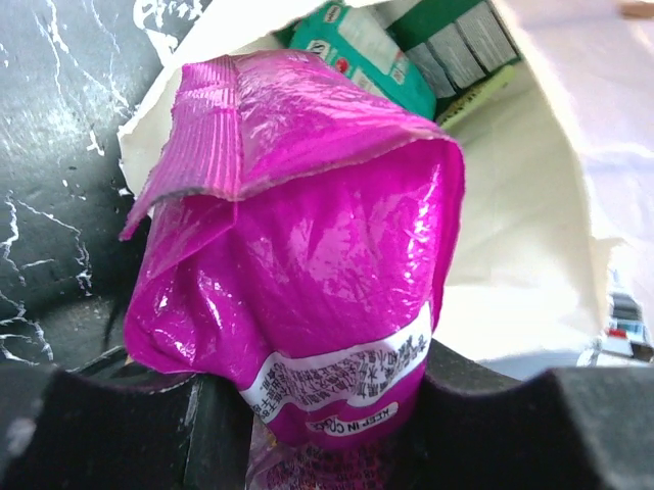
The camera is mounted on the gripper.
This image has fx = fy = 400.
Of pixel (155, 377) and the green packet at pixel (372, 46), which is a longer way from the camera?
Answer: the green packet at pixel (372, 46)
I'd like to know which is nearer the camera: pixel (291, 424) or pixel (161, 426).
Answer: pixel (161, 426)
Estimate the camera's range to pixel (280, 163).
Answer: approx. 6.3 centimeters
